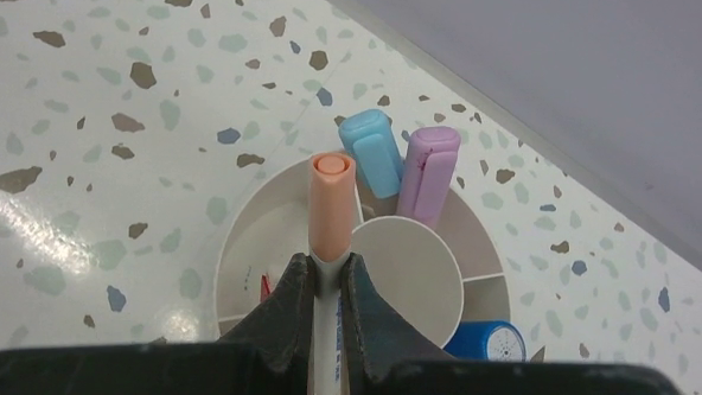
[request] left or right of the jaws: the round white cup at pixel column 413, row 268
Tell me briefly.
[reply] The round white cup at pixel column 413, row 268? right.
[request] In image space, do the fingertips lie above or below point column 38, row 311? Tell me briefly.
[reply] The fingertips appear above point column 38, row 311 in the picture.
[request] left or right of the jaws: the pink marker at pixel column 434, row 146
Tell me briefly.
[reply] The pink marker at pixel column 434, row 146? right.
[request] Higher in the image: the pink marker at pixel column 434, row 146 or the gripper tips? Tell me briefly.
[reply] In the image, the pink marker at pixel column 434, row 146 appears higher than the gripper tips.
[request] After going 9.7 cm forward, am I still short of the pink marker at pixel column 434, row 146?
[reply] No
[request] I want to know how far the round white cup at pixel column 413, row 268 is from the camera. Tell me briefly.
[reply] Close to 22.2 cm.
